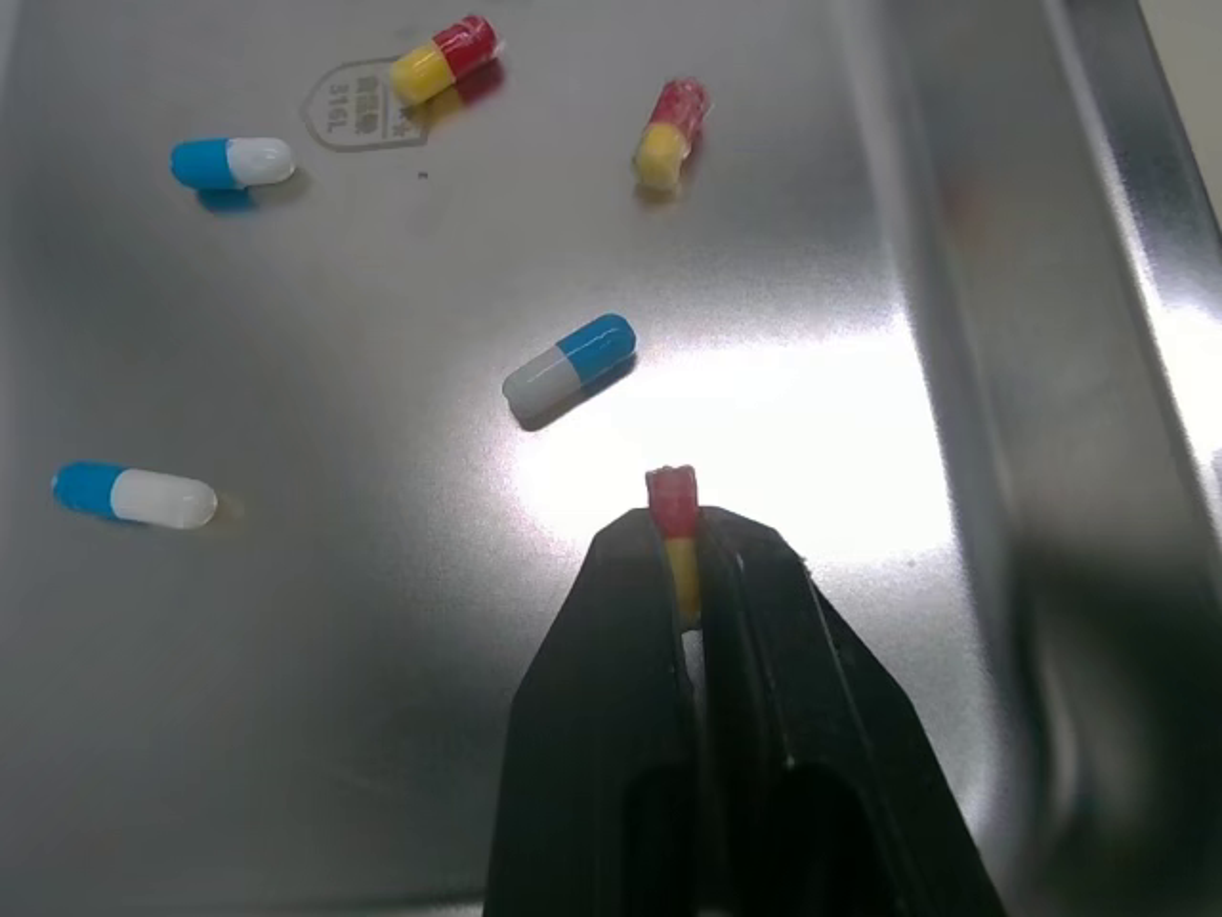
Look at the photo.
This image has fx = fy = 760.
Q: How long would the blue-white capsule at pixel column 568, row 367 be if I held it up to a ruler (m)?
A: I'd put the blue-white capsule at pixel column 568, row 367 at 0.021 m.
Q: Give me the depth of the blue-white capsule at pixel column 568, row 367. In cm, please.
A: It's 10.9 cm away.
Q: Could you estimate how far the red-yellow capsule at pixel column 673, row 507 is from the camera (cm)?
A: Maybe 10.1 cm.
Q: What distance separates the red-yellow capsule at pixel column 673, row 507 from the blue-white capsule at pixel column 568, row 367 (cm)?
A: That's roughly 2.6 cm.
